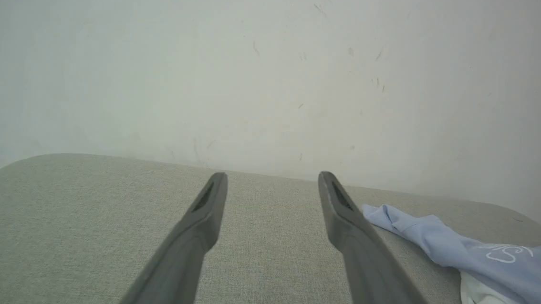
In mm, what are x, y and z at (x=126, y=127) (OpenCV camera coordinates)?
(-339, -58, 562)

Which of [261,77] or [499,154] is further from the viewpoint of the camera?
[499,154]

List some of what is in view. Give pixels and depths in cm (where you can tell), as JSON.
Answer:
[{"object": "logo", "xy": [506, 252]}, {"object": "garment", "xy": [525, 270]}, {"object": "pale wall", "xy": [282, 65], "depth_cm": 50.1}]

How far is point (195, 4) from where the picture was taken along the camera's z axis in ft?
1.472

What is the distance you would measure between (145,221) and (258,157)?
1.108 feet

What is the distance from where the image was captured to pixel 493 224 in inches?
15.68

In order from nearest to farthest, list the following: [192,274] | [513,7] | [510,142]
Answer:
[192,274] < [513,7] < [510,142]

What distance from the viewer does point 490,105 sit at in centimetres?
54.3

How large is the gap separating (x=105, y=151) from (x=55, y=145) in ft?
0.397

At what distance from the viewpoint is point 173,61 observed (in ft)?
1.631

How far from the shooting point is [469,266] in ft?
0.745

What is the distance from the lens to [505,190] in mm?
662

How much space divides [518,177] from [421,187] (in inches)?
12.44

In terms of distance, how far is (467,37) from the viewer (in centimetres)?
47.4

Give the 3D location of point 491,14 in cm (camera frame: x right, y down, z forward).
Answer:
(47.2, -29.5, 45.1)

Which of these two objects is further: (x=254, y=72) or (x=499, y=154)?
(x=499, y=154)

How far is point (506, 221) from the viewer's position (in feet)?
1.379

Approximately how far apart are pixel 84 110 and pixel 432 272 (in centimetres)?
71.6
